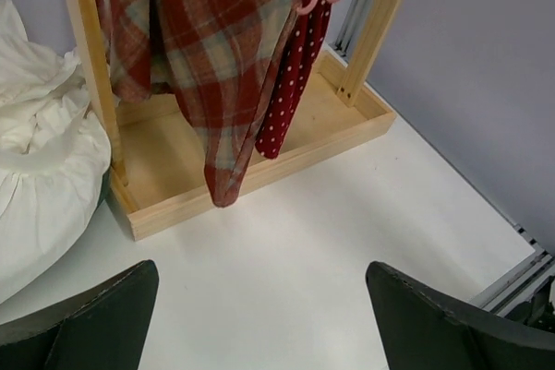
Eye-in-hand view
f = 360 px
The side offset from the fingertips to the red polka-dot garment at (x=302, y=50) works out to 2.9 cm right.
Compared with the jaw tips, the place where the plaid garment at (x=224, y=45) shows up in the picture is higher.
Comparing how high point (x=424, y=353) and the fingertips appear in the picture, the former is lower.
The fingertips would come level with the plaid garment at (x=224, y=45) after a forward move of 26.2 cm.
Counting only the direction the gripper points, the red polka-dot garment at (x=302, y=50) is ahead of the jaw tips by 24.2 cm.
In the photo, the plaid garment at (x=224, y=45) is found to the left of the gripper.
